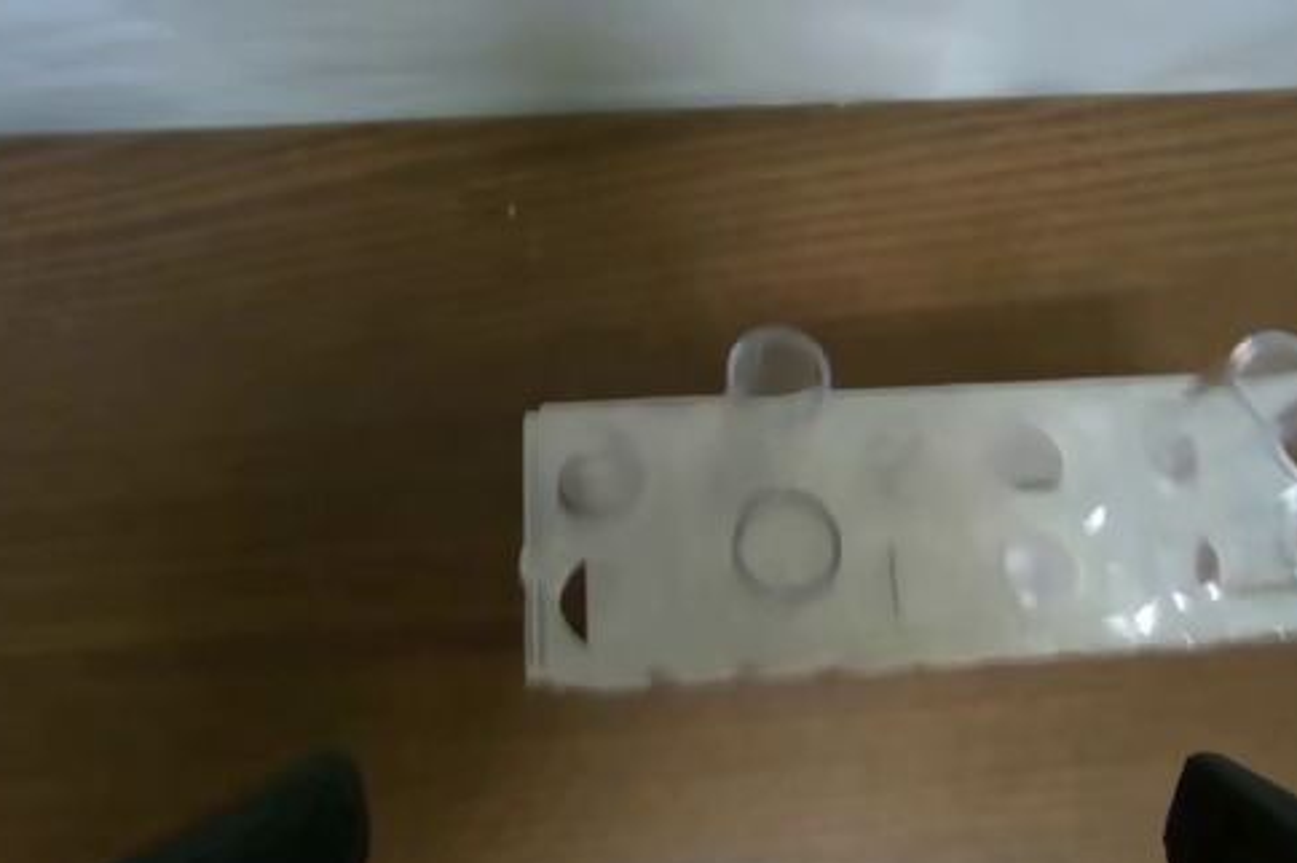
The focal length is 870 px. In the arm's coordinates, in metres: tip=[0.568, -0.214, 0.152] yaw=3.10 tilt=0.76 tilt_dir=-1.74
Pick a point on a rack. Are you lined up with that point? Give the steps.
Rack: pixel (966, 580)
Where the gripper would land, going straight down: (728, 765)
Offset right in the image ≈ 0.043 m
Offset up in the image ≈ 0.039 m
Image right, in the arm's axes = (cos(yaw), sin(yaw)) = (cos(3.10), sin(3.10)) = (-0.999, 0.042)
Image up, in the arm's axes = (-sin(yaw), cos(yaw)) = (-0.042, -0.999)
Move = offset right * image right + offset up * image up = 0.043 * (-0.999, 0.042) + 0.039 * (-0.042, -0.999) = (-0.045, -0.037) m
Target = tip + move = (0.568, -0.214) + (-0.045, -0.037) = (0.523, -0.251) m
Distance to move = sqrt((-0.045)^2 + (-0.037)^2) = 0.058 m
Lined up (within 0.02 m)? 0.058 >= 0.02, so no
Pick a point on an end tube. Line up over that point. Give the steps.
End tube: pixel (1276, 376)
Where the gripper would land, going straight down: (728, 765)
Offset right in the image ≈ 0.113 m
Offset up in the image ≈ 0.087 m
Image right, in the arm's axes = (cos(yaw), sin(yaw)) = (cos(3.10), sin(3.10)) = (-0.999, 0.042)
Image up, in the arm's axes = (-sin(yaw), cos(yaw)) = (-0.042, -0.999)
Move = offset right * image right + offset up * image up = 0.113 * (-0.999, 0.042) + 0.087 * (-0.042, -0.999) = (-0.117, -0.082) m
Target = tip + move = (0.568, -0.214) + (-0.117, -0.082) = (0.451, -0.296) m
Distance to move = sqrt((-0.117)^2 + (-0.082)^2) = 0.143 m
Lined up before moving (within 0.02 m)? 0.143 >= 0.02, so no
